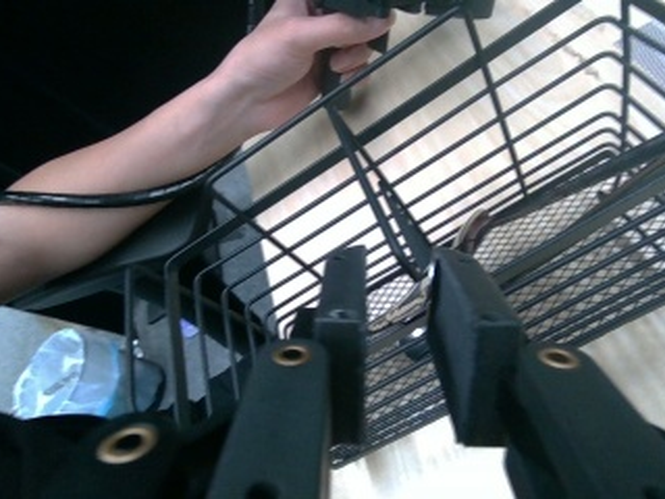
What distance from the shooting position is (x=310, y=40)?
284 mm

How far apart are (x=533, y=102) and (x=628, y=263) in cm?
12.7

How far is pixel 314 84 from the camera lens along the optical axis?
0.33m

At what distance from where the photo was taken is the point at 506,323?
0.233 ft

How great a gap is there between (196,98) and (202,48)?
0.86 metres

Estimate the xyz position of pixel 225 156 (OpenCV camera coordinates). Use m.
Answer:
(-0.084, -0.073, 0.359)

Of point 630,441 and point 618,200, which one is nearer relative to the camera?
point 630,441

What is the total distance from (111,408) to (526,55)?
1.23 metres

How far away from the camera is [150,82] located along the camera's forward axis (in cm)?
110.1

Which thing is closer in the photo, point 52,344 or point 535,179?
point 535,179

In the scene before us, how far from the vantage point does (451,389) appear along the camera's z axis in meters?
0.09

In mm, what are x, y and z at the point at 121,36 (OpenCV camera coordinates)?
(-460, -467, 1004)

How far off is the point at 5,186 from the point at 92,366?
0.46 m

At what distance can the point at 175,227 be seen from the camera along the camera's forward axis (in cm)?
37.0

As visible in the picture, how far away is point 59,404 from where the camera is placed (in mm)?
1125

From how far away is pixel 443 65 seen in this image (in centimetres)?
34.9

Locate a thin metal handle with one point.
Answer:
(422, 279)

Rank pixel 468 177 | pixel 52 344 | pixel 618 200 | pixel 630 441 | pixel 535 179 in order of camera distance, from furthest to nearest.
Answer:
pixel 52 344 → pixel 468 177 → pixel 535 179 → pixel 618 200 → pixel 630 441
